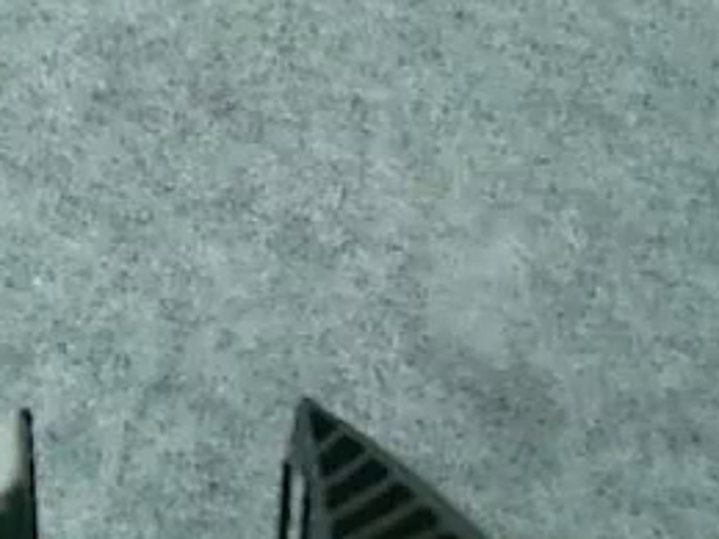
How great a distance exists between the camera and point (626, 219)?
236mm

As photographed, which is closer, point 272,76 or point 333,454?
point 333,454

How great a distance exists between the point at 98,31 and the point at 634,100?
0.101m

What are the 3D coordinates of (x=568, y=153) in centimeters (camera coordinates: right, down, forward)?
(3.7, -2.1, 23.7)

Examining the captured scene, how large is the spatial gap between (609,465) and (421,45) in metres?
0.081

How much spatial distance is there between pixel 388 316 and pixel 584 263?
39mm

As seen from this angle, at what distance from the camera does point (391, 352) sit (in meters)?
0.214

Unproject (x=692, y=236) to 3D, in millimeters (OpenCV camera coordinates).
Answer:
(59, -6, 239)

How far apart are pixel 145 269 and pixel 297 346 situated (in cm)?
2.8

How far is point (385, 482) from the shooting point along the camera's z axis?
0.399 ft

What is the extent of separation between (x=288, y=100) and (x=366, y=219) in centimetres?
2.5

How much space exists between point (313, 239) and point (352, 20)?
44mm

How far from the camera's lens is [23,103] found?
20.7 centimetres

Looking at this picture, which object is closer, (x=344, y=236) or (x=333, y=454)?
(x=333, y=454)

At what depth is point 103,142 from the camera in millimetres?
209

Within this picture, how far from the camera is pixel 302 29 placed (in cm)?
22.8

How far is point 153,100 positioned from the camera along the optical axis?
0.704 ft

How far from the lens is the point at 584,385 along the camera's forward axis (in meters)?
0.223

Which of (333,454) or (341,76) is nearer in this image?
(333,454)

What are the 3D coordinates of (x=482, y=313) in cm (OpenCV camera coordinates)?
(2.1, 0.8, 22.2)

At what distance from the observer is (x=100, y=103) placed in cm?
21.1
